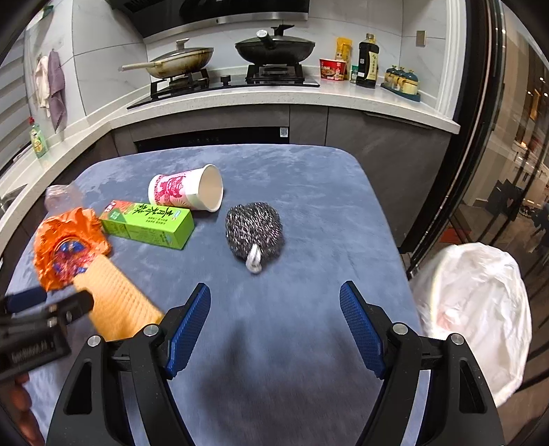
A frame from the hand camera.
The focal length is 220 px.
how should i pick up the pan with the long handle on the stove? hold it by the handle, keep it level, and check it isn't hot first
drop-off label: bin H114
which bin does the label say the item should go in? it should go in bin H114.
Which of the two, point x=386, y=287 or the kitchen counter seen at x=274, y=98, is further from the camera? kitchen counter seen at x=274, y=98
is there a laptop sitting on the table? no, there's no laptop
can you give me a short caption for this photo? a robot gripper reaches over a dark table with a few bits of packaging on it, in a kitchen with a gas stove.
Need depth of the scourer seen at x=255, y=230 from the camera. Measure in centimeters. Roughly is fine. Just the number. 19
